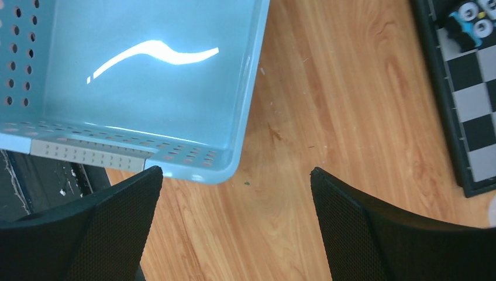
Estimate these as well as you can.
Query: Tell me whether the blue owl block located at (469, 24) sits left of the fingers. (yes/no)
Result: no
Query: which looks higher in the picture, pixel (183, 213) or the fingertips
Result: the fingertips
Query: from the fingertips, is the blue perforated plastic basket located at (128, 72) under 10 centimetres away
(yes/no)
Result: no
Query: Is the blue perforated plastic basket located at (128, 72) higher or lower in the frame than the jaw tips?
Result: higher
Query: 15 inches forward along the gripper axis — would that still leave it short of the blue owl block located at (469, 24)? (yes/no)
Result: no
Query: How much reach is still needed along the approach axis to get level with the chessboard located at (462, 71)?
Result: 6.1 inches
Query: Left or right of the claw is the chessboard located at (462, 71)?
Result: right
